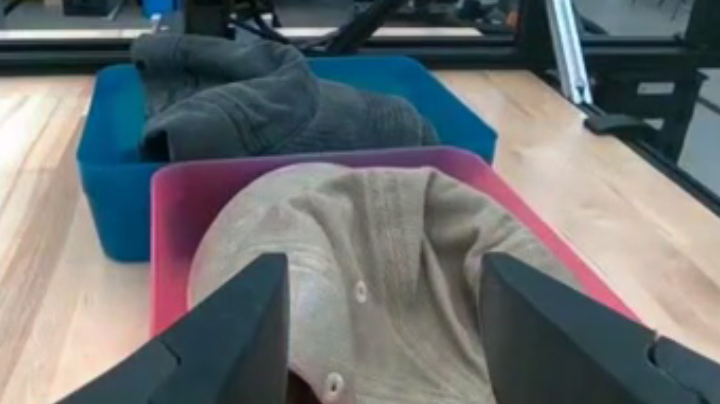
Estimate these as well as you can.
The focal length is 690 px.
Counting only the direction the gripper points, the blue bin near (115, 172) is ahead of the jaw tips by 26.3 cm.
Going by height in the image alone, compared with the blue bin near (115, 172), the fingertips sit lower.
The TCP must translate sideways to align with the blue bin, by 12.9 cm left.
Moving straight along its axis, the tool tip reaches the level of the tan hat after 14.4 cm.
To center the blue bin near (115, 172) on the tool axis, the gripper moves 12.9 cm left and 7.7 cm down.
